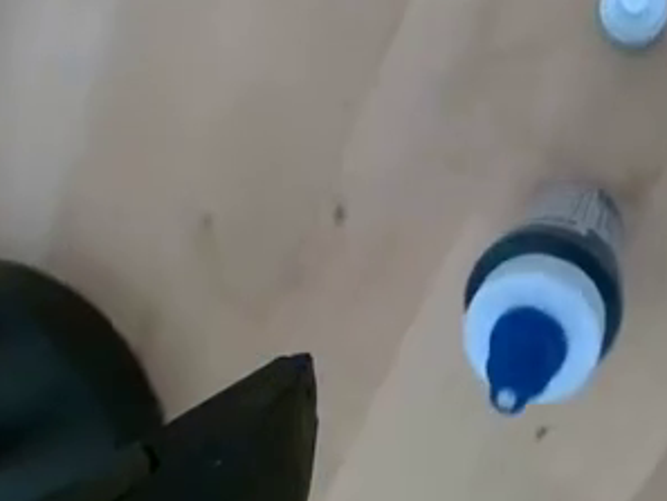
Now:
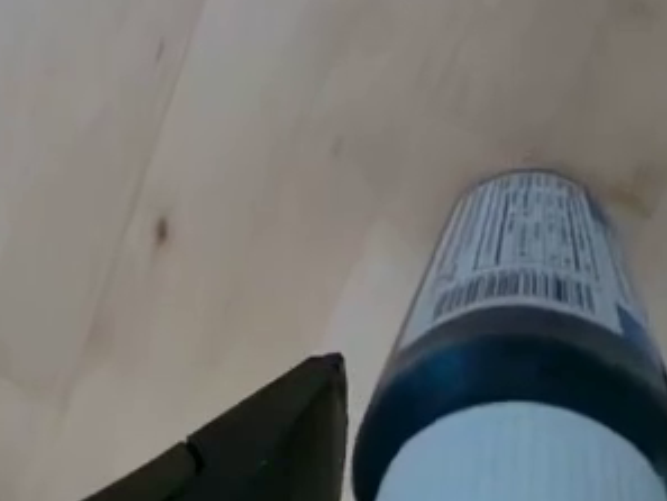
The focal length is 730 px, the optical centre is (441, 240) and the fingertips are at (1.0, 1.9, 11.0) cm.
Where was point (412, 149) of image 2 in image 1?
[496, 164]
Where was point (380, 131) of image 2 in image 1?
[478, 152]
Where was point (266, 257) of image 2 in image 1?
[402, 232]
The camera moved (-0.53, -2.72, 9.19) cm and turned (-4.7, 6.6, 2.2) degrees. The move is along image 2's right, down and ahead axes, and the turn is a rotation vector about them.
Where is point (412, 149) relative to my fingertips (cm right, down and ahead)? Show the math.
Same point in image 1: (496, 164)
Lens distortion: small
Corrected for the turn = (496, 164) rotated by (4.7, -6.6, -2.2) degrees = (408, 102)
Disparity in y = 102 - 149 = -47 px
Pixels from centre = 102 - 240 = -138 px
Depth = (focal length * move down - pixels from centre * move ahead) / disparity = (730 * (-2.72) - (-138) * 9.19) / (-47) = (-1985.6 - (-1268.22)) / (-47) = -717.38 / (-47) = 15.3 cm
Right of the camera = (x - centre x) * depth / focal length = (412 - 441) * 15.3 / 730 = -0.6 cm
Down from the camera = (y - centre y) * depth / focal length = (149 - 240) * 15.3 / 730 = -1.9 cm
From the fingertips = (right, down, depth) - fingertips = (-0.6, -1.9, 15.3) - (1.0, 1.9, 11.0) = (-1.6, -3.8, 4.3) cm
Between the fingers? no
